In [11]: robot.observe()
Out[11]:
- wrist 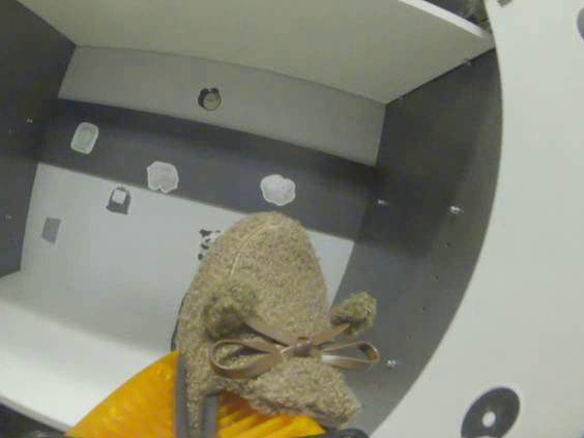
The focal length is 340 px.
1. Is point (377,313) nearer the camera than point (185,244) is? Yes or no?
Yes
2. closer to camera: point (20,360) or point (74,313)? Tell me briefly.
It's point (20,360).
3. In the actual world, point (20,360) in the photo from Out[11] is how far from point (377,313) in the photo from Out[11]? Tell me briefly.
Roughly 36.8 cm in a straight line.
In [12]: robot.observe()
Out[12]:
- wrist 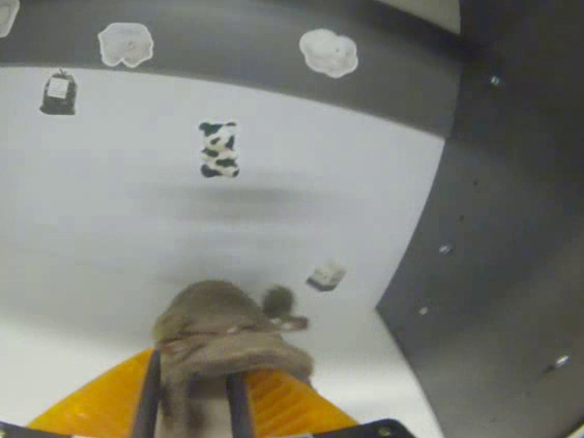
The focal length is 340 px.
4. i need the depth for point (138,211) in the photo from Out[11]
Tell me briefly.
Point (138,211) in the photo from Out[11] sits about 42.0 cm away.
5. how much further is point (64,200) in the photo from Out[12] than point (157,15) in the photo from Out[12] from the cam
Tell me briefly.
by 3.9 cm
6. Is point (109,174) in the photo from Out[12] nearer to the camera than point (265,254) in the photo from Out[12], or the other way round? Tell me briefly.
Pretty sure it's point (109,174) in the photo from Out[12].
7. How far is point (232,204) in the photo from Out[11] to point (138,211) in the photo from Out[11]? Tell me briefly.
My estimate is 13.2 cm.
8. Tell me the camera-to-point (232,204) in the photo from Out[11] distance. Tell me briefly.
That's 44.3 cm.
